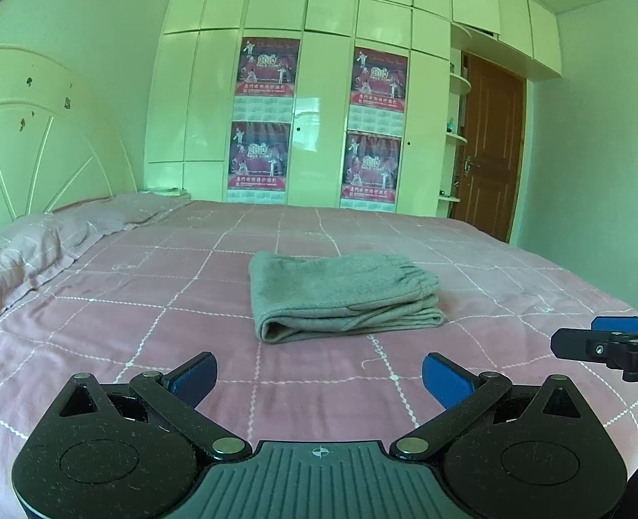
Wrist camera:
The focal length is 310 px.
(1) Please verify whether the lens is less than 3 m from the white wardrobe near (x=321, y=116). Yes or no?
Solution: Yes.
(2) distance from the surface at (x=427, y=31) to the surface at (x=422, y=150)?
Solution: I get 0.89 m.
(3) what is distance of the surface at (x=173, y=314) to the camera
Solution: That's 0.44 m.
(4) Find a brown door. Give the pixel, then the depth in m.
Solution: (x=488, y=145), 2.38 m
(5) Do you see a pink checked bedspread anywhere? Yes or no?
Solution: Yes.
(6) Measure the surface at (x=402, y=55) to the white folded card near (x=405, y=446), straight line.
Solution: No white folded card in view, so I can't say.
